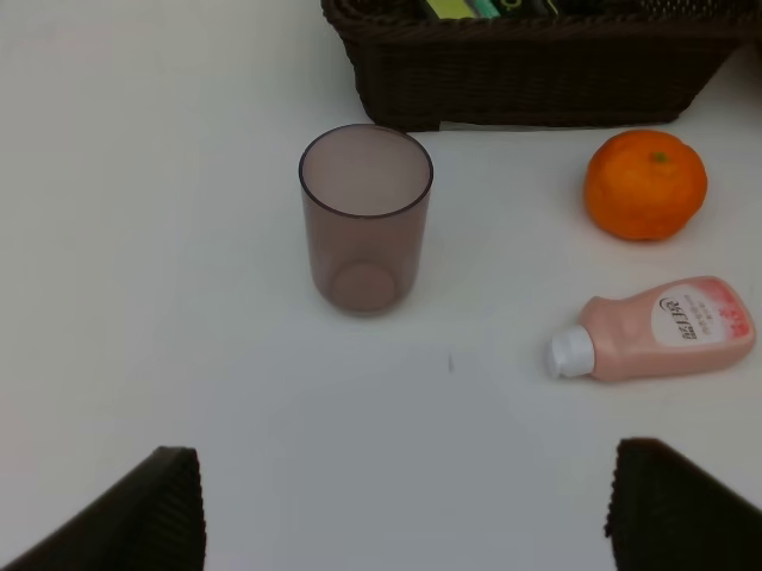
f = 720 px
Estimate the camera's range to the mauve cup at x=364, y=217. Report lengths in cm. 35.5 cm
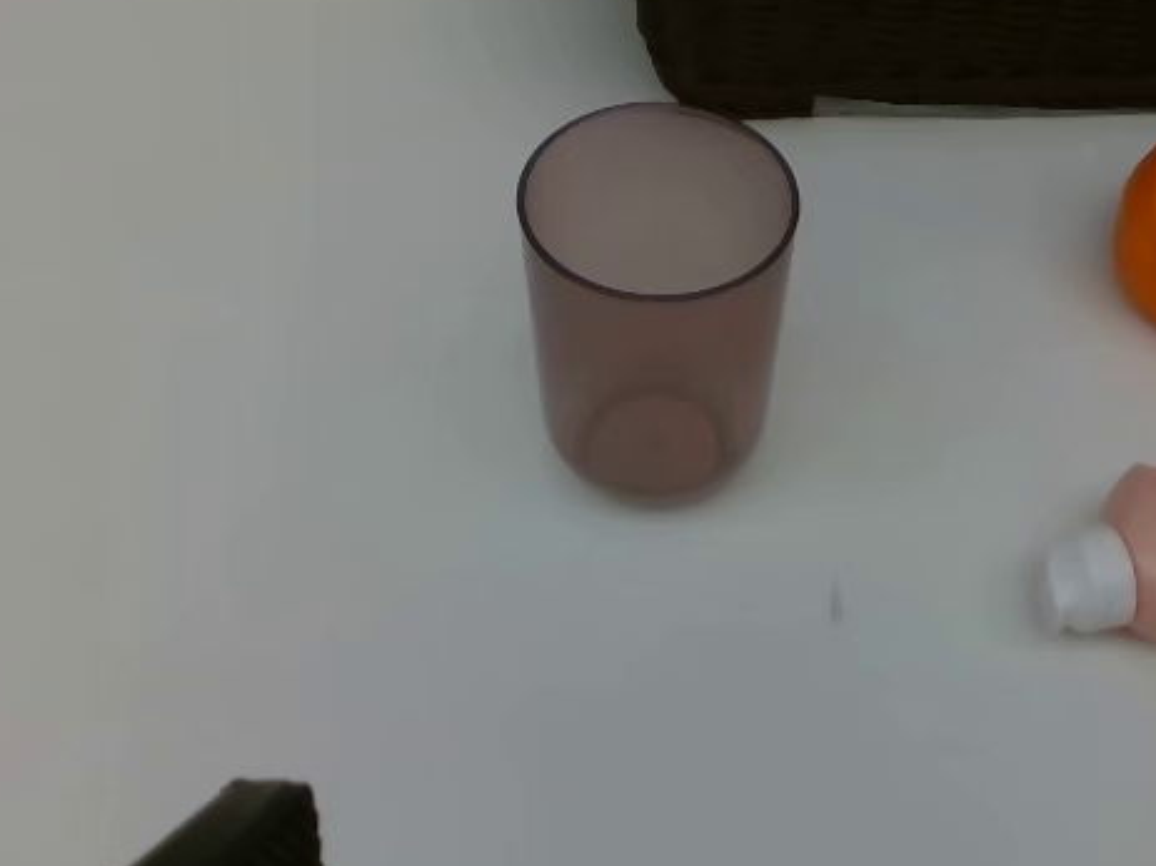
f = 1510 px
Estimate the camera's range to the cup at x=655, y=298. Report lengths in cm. 35.7 cm
